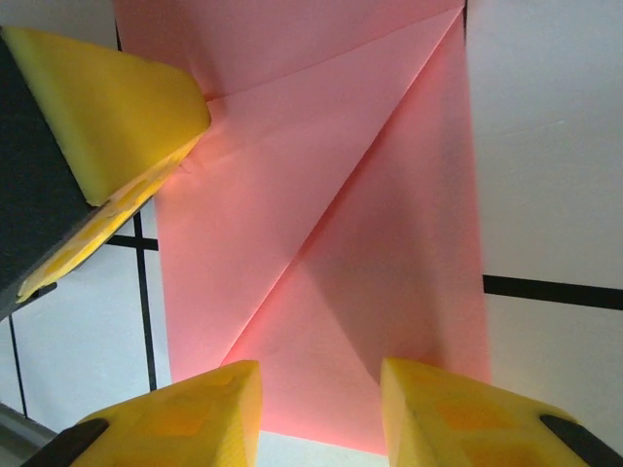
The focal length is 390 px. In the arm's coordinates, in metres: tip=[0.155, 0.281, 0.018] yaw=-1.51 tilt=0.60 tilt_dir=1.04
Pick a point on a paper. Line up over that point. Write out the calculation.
Paper: at (318, 223)
Spot straight below the gripper: (337, 362)
Error right in the image ≈ -0.005 m
Error up in the image ≈ 0.036 m
Image right, in the arm's axes = (cos(yaw), sin(yaw)) = (cos(-1.51), sin(-1.51)) = (0.061, -0.998)
Image up, in the arm's axes = (-sin(yaw), cos(yaw)) = (0.998, 0.061)
Move = error right × image right + error up × image up = -0.005 × (0.061, -0.998) + 0.036 × (0.998, 0.061) = (0.036, 0.007) m
Goal = tip + move = (0.155, 0.281) + (0.036, 0.007) = (0.191, 0.288) m
Distance to move = √(0.036² + 0.007²) = 0.037 m
Lined up to begin with (within 0.02 m)? 0.037 ≥ 0.02, so no
